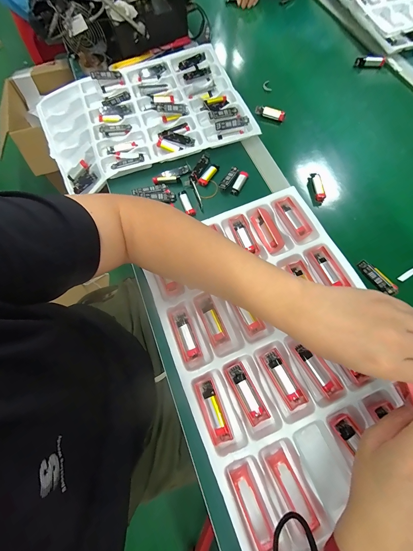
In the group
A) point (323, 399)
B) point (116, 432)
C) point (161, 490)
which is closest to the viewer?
point (116, 432)

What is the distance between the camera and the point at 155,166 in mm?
517

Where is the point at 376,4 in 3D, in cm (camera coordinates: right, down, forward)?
(45.6, -72.9, 67.8)

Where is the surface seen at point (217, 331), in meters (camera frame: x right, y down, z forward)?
(0.016, 0.085, 0.383)

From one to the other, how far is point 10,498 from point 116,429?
142 millimetres

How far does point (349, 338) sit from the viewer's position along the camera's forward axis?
227 mm

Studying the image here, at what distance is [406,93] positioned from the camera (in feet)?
2.14

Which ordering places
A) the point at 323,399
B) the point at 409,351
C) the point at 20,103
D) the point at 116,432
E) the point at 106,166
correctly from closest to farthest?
the point at 409,351
the point at 116,432
the point at 323,399
the point at 106,166
the point at 20,103

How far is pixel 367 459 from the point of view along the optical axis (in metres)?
0.24

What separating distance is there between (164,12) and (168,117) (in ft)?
1.03

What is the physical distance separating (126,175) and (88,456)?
1.538 ft

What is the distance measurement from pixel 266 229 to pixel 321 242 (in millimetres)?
94

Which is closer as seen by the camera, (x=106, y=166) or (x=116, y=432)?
(x=116, y=432)

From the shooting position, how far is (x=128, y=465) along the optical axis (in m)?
0.31

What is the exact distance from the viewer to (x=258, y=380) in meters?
0.36

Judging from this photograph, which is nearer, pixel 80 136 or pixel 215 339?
pixel 215 339

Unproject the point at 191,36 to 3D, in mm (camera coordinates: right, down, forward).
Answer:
(-39, -646, 683)

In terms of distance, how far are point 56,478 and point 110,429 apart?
0.271 ft

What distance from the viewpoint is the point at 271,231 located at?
0.44m

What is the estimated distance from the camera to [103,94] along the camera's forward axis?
1.991ft

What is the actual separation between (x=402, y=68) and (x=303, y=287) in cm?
76.6

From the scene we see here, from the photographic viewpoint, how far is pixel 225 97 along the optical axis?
22.79 inches

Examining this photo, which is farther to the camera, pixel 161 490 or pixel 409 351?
pixel 161 490
